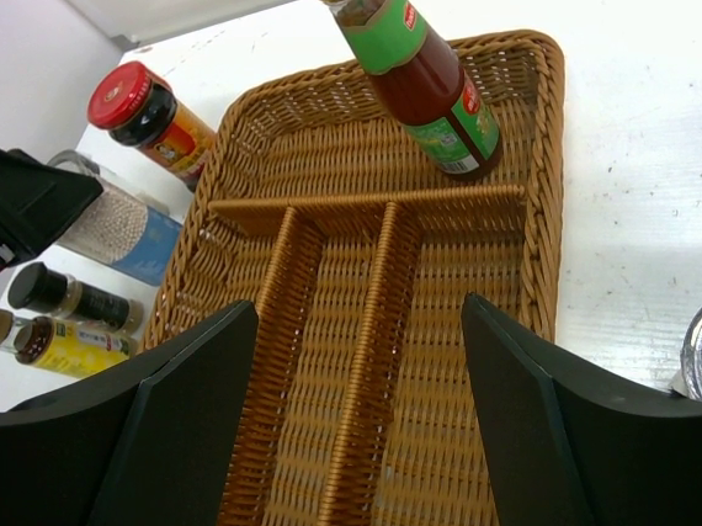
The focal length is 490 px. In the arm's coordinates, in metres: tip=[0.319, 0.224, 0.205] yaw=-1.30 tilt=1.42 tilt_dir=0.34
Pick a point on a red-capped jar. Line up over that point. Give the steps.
Red-capped jar: pixel (132, 105)
Where the gripper would land: (501, 413)
Error right in the picture: about -0.228 m
Error up in the picture: about 0.236 m
Picture right, in the arm's axes = (cos(yaw), sin(yaw)) = (cos(-1.30), sin(-1.30)) = (0.267, -0.964)
Picture up, in the arm's axes = (-sin(yaw), cos(yaw)) = (0.964, 0.267)
Move = error right * picture right + error up * picture up = -0.228 * (0.267, -0.964) + 0.236 * (0.964, 0.267) = (0.167, 0.283) m
New position = tip + move = (0.319, 0.224) + (0.167, 0.283) = (0.486, 0.507) m
Distance to move = sqrt(0.167^2 + 0.283^2) = 0.329 m
Lined up already (within 0.02 m)? 0.329 >= 0.02, so no
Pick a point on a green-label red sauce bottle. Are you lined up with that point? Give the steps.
Green-label red sauce bottle: pixel (419, 80)
Where the gripper would land: (501, 413)
Error right in the picture: about 0.008 m (measured in the arm's xy plane; from this camera angle, the point appears left of the landing spot)
Error up in the picture: about 0.153 m
Picture right, in the arm's axes = (cos(yaw), sin(yaw)) = (cos(-1.30), sin(-1.30)) = (0.267, -0.964)
Picture up, in the arm's axes = (-sin(yaw), cos(yaw)) = (0.964, 0.267)
Move = error right * picture right + error up * picture up = 0.008 * (0.267, -0.964) + 0.153 * (0.964, 0.267) = (0.150, 0.033) m
New position = tip + move = (0.319, 0.224) + (0.150, 0.033) = (0.469, 0.257) m
Distance to move = sqrt(0.150^2 + 0.033^2) = 0.154 m
Lined up (within 0.02 m)? 0.154 >= 0.02, so no
